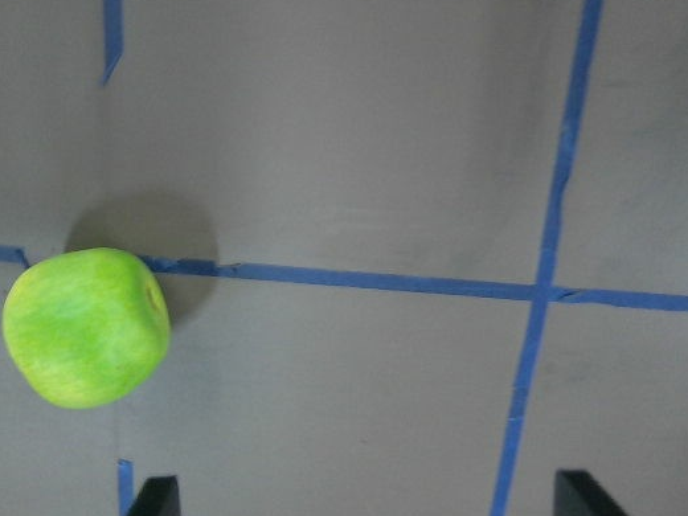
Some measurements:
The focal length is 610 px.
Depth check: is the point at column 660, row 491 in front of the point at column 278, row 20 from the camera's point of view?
no
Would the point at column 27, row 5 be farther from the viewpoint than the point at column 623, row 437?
no
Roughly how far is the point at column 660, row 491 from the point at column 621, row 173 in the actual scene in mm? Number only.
217
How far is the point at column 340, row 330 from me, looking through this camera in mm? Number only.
364
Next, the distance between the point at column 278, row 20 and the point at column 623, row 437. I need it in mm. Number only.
324
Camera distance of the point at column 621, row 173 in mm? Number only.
338
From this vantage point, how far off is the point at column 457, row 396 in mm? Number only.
379
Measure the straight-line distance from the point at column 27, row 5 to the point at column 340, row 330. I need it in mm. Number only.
241
